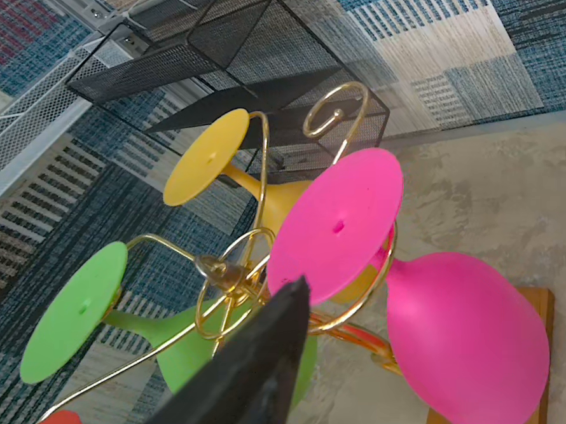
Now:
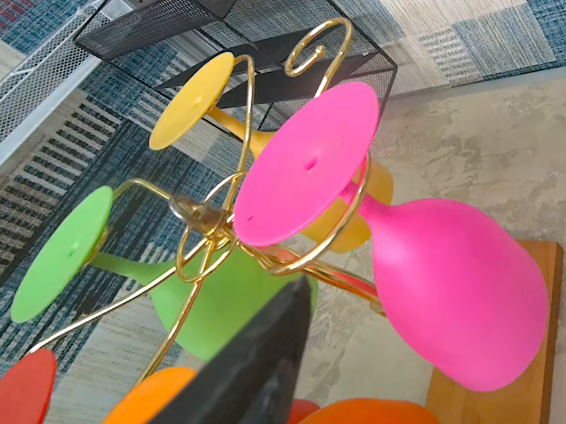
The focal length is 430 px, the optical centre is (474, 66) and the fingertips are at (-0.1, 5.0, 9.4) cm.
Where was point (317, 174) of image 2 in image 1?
[346, 237]
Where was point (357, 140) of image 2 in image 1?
[385, 205]
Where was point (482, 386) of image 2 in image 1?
out of view
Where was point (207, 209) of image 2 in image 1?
[228, 267]
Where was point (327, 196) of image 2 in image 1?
[360, 260]
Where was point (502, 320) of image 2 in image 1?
[507, 368]
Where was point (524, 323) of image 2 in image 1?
[527, 371]
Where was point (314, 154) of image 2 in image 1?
[340, 217]
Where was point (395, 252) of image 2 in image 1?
[410, 307]
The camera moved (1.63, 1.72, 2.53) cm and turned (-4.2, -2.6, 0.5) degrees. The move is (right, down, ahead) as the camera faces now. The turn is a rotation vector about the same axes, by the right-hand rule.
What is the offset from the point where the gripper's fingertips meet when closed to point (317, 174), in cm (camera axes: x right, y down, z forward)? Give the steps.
In image 1: (346, 237)
Lens distortion: small
Without the rotation = (346, 237) rotated by (4.2, 2.6, -0.5) degrees = (371, 201)
Parallax in x = 371 − 317 = 54 px
Pixels from centre = 371 − 474 = -103 px
Depth = (focal length × move right − pixels from centre × move ahead) ÷ parallax = (430 × 1.63 − (-103) × 2.53) ÷ 54 = (700.9 − (-260.59)) ÷ 54 = 961.49 ÷ 54 = 17.8 cm
Right of the camera ≈ -6.5 cm
Down from the camera ≈ 4.2 cm
From the fingertips = (right, down, depth) − fingertips = (-6.5, 4.2, 17.8) − (-0.1, 5.0, 9.4) = (-6.4, -0.8, 8.4) cm
If I closed now, would that point be between the fingertips? no
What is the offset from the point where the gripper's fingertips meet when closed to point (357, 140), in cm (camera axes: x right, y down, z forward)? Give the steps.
In image 1: (385, 205)
Lens distortion: small
Without the rotation = (385, 205) rotated by (4.2, 2.6, -0.5) degrees = (408, 171)
Parallax in x = 408 − 357 = 51 px
Pixels from centre = 408 − 474 = -66 px
Depth = (focal length × move right − pixels from centre × move ahead) ÷ parallax = (430 × 1.63 − (-66) × 2.53) ÷ 51 = (700.9 − (-166.98)) ÷ 51 = 867.88 ÷ 51 = 17.0 cm
Right of the camera ≈ -4.6 cm
Down from the camera ≈ 2.7 cm
From the fingertips = (right, down, depth) − fingertips = (-4.6, 2.7, 17.0) − (-0.1, 5.0, 9.4) = (-4.5, -2.3, 7.6) cm
If I closed now, would that point be between the fingertips? no
